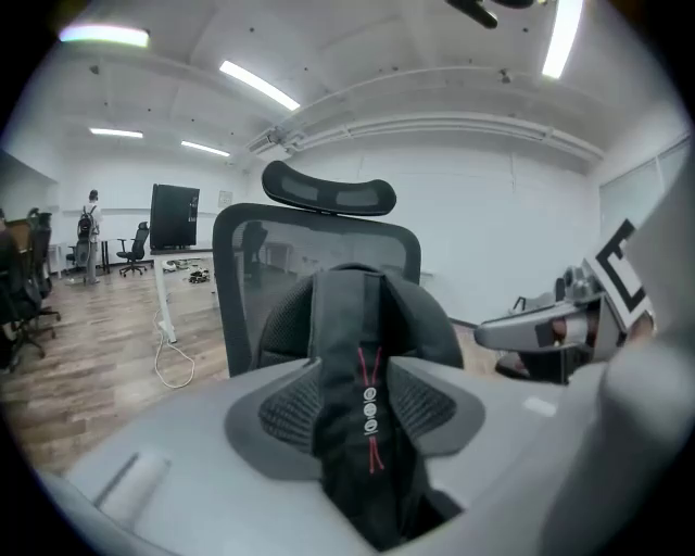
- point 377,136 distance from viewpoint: 2412 mm.
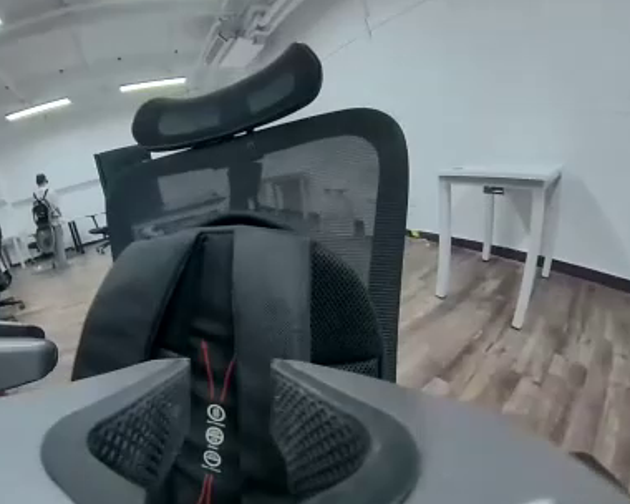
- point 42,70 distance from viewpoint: 1783 mm.
